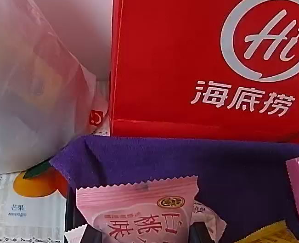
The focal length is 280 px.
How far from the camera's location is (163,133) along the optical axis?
0.263 metres

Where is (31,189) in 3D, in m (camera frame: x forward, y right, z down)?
(0.241, -0.110, 0.061)

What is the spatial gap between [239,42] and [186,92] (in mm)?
61

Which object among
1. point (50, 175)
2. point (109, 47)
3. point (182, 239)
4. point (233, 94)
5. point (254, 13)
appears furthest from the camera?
point (109, 47)

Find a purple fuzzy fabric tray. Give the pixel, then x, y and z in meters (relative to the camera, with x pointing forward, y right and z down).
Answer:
(105, 156), at (0.252, -0.040, 0.031)

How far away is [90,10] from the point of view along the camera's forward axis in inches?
11.06

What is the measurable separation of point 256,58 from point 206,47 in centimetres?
4.1

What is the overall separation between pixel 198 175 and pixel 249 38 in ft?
0.473

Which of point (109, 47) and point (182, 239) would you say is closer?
point (182, 239)

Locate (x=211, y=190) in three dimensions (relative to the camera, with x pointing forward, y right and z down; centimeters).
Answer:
(26.7, 6.1, 6.7)

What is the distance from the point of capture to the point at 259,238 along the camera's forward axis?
8.67 inches

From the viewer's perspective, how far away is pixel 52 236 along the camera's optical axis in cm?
21.7

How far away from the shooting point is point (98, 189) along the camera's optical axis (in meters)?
0.121

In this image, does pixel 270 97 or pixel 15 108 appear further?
pixel 270 97

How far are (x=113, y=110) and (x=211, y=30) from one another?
4.16 inches

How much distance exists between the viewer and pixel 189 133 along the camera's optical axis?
26.6 cm

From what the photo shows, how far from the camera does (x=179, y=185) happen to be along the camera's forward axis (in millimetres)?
122

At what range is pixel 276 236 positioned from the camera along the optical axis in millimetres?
214
